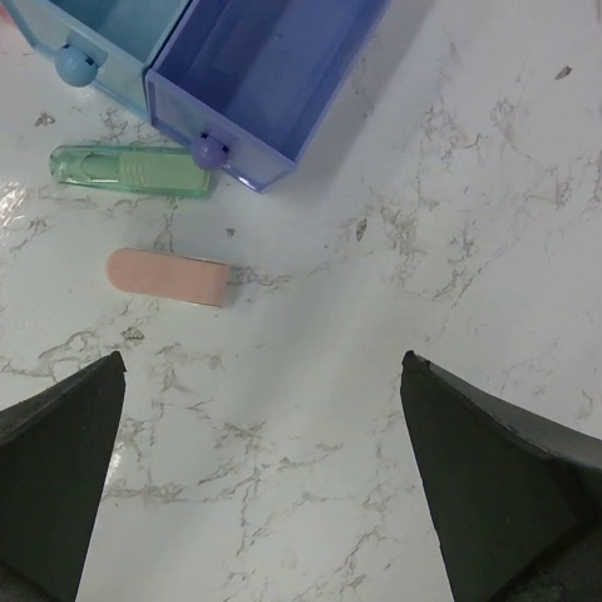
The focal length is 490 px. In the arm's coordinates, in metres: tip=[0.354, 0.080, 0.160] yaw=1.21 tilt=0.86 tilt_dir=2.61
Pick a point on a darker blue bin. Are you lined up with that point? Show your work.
Darker blue bin: pixel (270, 64)
Where the gripper would land if lowered straight down: (217, 333)
Gap right in the image ≈ 0.031 m
Gap up in the image ≈ 0.156 m
Image right, in the arm's axes = (cos(yaw), sin(yaw)) = (cos(1.21), sin(1.21)) = (0.353, 0.936)
Image up, in the arm's axes = (-sin(yaw), cos(yaw)) = (-0.936, 0.353)
Move = gap right × image right + gap up × image up = 0.031 × (0.353, 0.936) + 0.156 × (-0.936, 0.353) = (-0.135, 0.084) m
Target = tip + move = (0.354, 0.080) + (-0.135, 0.084) = (0.219, 0.164) m
Length of the move = √((-0.135)² + 0.084²) = 0.159 m
Lined up (within 0.02 m)? 0.159 ≥ 0.02, so no
